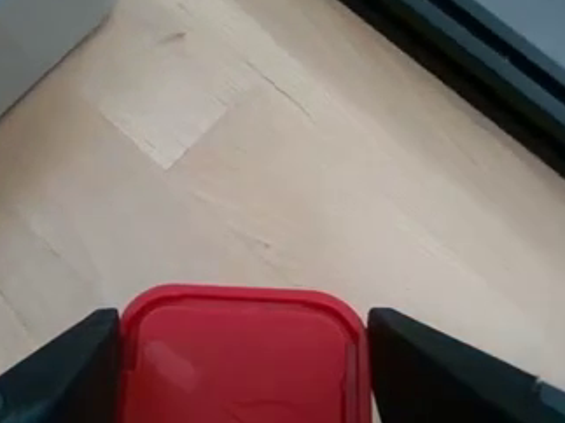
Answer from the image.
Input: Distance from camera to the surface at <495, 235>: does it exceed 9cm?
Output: yes
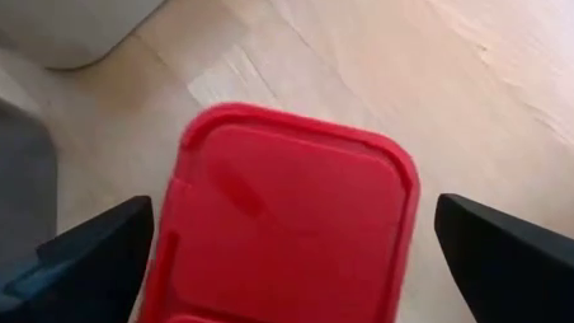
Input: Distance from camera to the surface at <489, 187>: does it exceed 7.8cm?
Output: yes
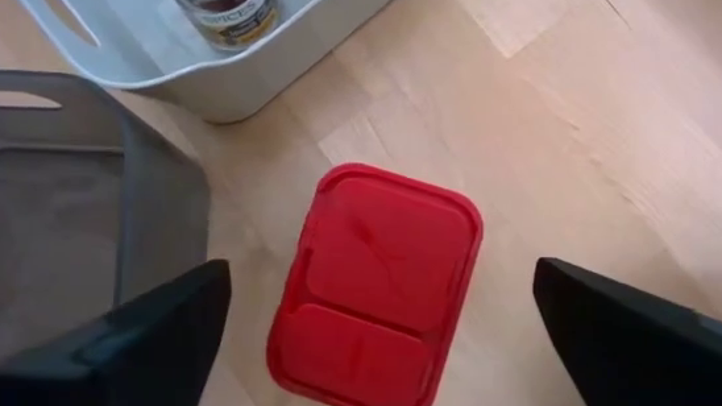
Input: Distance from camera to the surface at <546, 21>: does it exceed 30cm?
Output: no
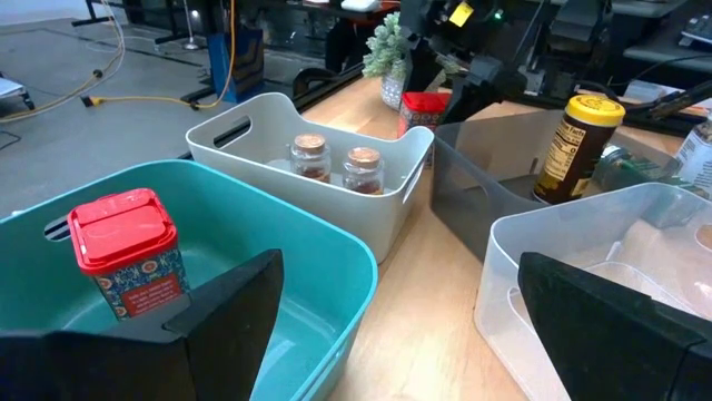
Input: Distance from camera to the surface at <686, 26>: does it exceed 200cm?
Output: no
